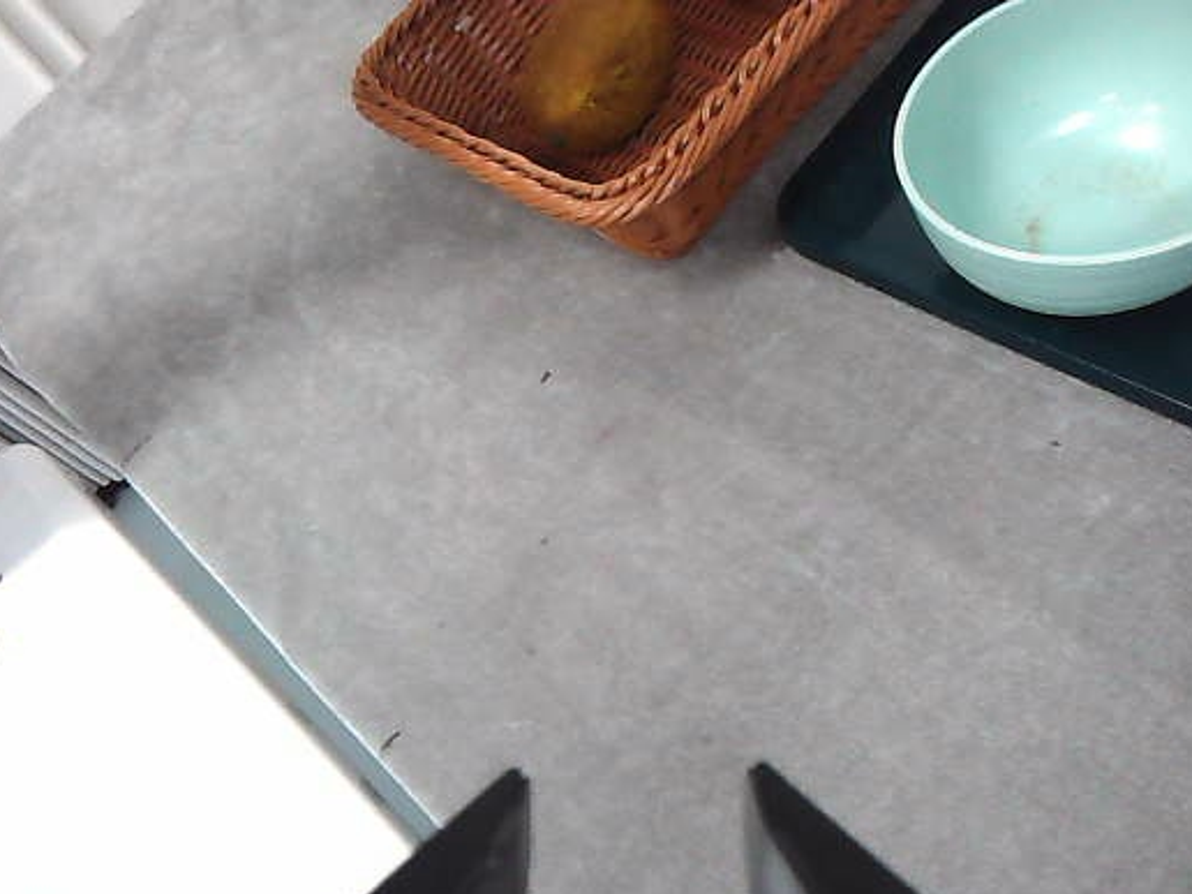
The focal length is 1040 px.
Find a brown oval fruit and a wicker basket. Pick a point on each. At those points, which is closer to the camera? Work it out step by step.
Brown oval fruit: pixel (597, 68), depth: about 41.9 cm
Wicker basket: pixel (687, 174), depth: about 36.9 cm
Compare the depths: 36.9 < 41.9
Closer to the camera: wicker basket
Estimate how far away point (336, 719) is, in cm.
38.8
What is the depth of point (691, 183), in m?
0.390
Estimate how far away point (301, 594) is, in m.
0.419
